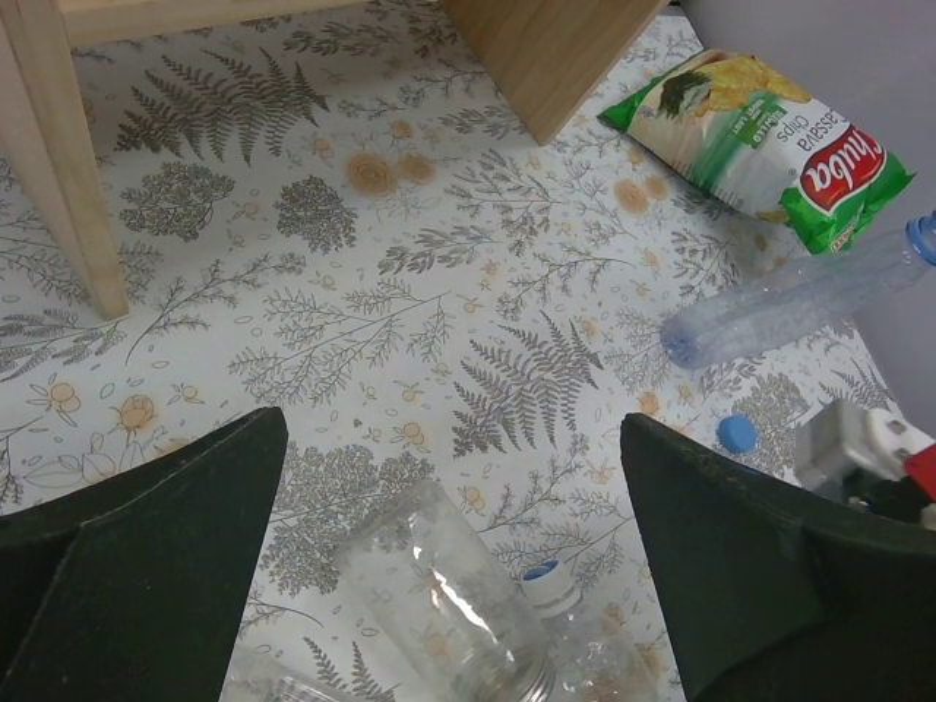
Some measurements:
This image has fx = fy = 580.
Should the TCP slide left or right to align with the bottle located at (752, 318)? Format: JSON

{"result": "right"}

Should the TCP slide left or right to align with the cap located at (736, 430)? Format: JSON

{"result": "right"}

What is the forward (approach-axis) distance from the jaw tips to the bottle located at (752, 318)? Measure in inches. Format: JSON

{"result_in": 8.8}

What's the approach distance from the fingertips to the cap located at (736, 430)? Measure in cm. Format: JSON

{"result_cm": 18.7}

